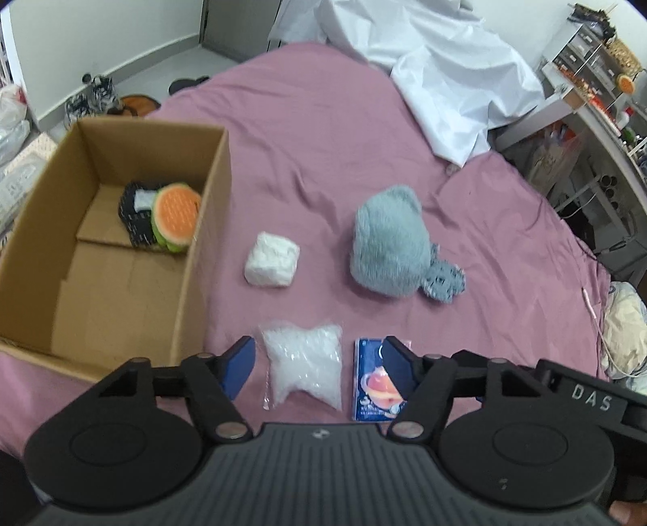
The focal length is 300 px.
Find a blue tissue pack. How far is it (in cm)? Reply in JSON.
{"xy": [378, 380], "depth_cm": 22.8}
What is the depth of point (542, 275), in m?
0.380
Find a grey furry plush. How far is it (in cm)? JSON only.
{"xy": [390, 240], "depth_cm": 23.4}
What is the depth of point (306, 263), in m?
0.279
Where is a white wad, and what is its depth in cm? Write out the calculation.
Position in the image: (271, 260)
Edges: (265, 286), (279, 236)
Size in the image = √((279 − 265)² + (286 − 236)²) = 52 px
Physical size ≈ 4.5 cm
Depth = focal length × physical size ÷ size in the image = 300 × 4.5 ÷ 52 = 26.0 cm
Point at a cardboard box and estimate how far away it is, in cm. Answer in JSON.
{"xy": [210, 194], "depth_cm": 18.7}
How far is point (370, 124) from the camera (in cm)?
40.0
